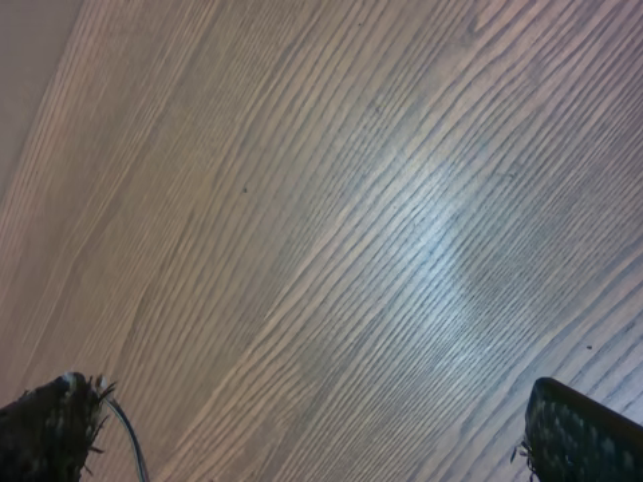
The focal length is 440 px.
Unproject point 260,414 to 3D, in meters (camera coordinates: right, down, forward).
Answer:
(-0.053, 0.151, 0.377)

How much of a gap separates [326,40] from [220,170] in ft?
0.466

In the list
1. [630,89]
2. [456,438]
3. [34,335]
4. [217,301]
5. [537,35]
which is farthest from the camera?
[34,335]

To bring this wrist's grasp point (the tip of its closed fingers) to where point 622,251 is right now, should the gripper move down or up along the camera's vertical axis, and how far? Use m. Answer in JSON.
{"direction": "up", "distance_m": 0.028}

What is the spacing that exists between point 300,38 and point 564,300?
277 mm

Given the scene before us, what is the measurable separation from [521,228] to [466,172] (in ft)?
0.172

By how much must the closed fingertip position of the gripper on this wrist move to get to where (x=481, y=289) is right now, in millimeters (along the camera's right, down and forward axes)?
(111, -1, 204)

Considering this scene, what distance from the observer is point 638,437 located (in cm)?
6.8

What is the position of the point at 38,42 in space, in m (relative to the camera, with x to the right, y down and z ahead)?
(-0.303, -0.213, 0.457)

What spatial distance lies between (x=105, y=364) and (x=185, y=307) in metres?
0.132

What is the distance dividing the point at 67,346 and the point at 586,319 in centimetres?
50.3

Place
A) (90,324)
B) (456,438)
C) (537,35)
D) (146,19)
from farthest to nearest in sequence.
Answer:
(90,324) > (146,19) > (456,438) > (537,35)

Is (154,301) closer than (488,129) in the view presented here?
No

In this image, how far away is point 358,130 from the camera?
33.3 centimetres

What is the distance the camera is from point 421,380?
318mm

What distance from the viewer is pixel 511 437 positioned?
0.961ft

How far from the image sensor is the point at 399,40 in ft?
1.043

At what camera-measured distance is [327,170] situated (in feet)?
1.132

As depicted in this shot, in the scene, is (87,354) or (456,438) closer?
(456,438)

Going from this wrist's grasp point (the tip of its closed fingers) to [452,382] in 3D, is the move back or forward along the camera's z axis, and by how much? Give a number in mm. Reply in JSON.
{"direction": "forward", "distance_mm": 214}

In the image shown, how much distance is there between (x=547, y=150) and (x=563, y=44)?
0.067m

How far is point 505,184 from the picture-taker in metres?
0.291

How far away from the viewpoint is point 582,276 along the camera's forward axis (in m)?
0.273

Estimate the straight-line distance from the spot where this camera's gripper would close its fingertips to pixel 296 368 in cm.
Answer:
27.6

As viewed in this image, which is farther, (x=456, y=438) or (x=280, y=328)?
(x=280, y=328)

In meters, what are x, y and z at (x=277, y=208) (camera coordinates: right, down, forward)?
(-0.037, -0.028, 0.365)

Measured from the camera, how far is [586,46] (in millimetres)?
269
